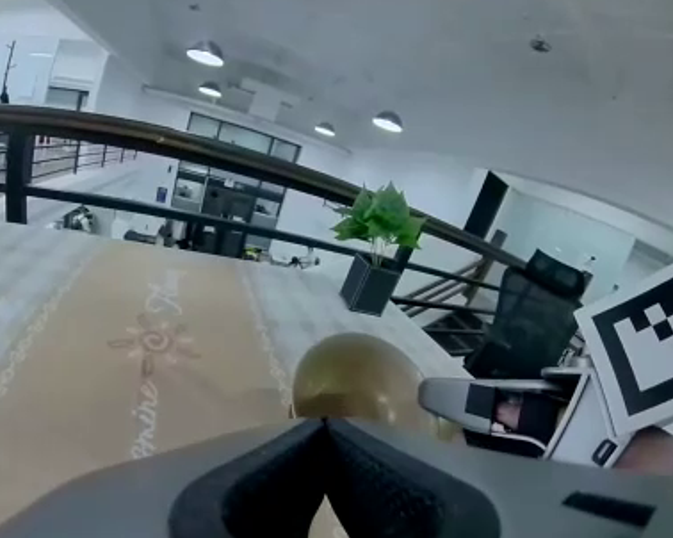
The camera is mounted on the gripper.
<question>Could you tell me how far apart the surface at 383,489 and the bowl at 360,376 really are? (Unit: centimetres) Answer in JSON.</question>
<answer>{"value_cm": 14}</answer>
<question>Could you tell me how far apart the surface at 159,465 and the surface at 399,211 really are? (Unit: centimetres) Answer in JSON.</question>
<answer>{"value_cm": 51}</answer>
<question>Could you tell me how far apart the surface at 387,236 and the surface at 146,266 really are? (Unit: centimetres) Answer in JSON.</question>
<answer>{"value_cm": 47}</answer>
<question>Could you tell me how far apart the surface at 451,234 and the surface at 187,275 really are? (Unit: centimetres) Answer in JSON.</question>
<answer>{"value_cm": 109}</answer>
